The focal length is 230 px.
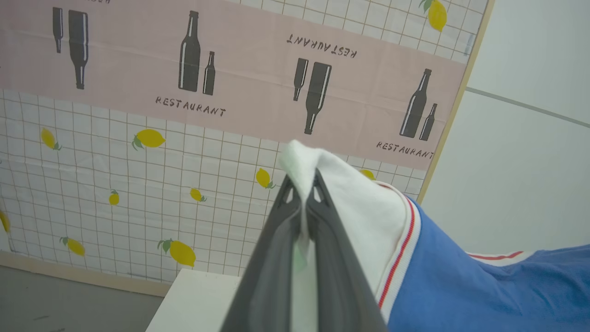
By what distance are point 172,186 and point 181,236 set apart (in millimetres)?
168

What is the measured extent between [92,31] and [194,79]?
25.5 centimetres

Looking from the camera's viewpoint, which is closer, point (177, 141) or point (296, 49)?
point (296, 49)

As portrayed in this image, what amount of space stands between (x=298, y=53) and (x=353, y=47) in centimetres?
13.9

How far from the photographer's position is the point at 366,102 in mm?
596

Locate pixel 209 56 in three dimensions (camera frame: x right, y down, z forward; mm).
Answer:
(-205, -243, 538)

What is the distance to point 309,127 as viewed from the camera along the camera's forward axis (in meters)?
0.60

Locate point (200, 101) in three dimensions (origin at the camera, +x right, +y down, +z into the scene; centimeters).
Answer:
(-23.7, -14.3, 56.8)

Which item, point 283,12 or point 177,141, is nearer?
point 283,12

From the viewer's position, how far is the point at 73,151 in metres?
0.59

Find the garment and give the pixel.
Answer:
[460, 285]

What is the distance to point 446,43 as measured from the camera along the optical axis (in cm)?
56.7

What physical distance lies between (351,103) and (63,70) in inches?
28.72

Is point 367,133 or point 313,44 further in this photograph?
point 367,133

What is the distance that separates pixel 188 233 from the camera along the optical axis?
26.84 inches

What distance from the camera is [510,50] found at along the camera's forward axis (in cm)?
73.0

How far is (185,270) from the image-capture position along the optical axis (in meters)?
0.72

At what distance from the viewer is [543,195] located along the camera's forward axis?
3.047ft
